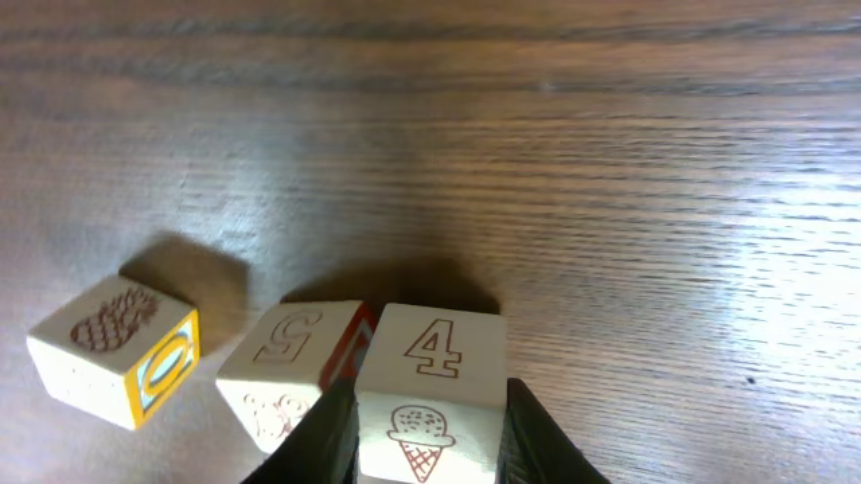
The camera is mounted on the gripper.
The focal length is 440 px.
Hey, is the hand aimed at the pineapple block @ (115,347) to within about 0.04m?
No.
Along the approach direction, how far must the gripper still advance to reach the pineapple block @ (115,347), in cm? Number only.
2.6
